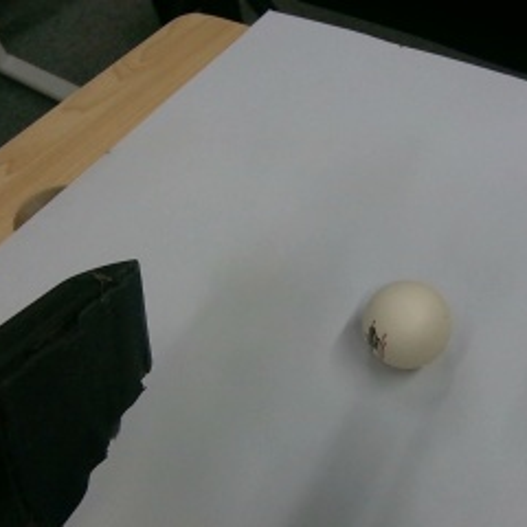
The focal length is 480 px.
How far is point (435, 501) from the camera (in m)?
0.196
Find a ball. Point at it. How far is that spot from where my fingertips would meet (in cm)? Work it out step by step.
Where the fingertips would meet: pixel (376, 295), depth ~ 11.4 cm
Ball: pixel (402, 323), depth ~ 20.3 cm
Forward = object depth - fingertip depth = 20.3 - 11.4 = 8.9 cm
Right of the fingertips ~ 1.9 cm
Down from the fingertips ~ 1.8 cm
Distance = sqrt(forward**2 + right**2 + down**2) = sqrt(8.9**2 + 1.9**2 + 1.8**2) = 9.3 cm
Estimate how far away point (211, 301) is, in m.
0.251
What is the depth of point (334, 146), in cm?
31.6
